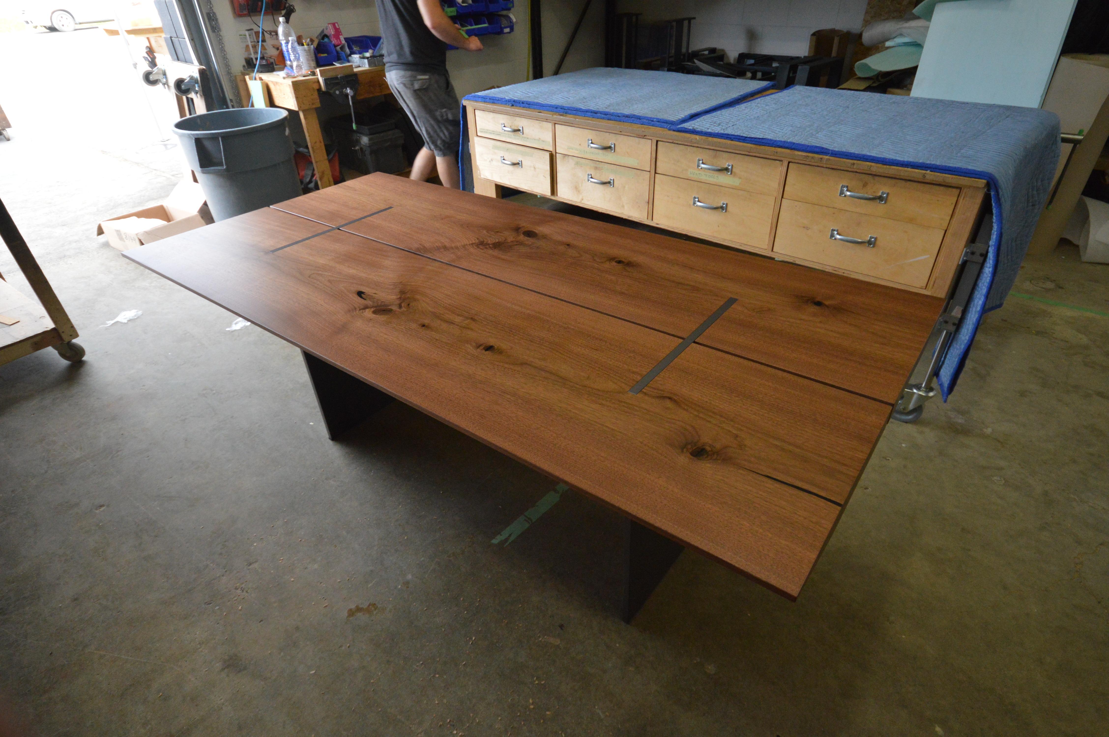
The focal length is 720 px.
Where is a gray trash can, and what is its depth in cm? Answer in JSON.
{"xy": [241, 157], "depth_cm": 341.8}
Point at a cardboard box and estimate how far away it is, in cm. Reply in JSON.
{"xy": [167, 212], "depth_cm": 404.8}
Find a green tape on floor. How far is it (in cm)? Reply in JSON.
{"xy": [530, 516], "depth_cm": 218.2}
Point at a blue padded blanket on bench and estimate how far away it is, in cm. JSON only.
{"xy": [922, 148], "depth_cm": 227.0}
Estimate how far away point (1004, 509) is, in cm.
212.7
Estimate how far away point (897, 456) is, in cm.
233.2
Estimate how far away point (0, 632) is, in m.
1.915
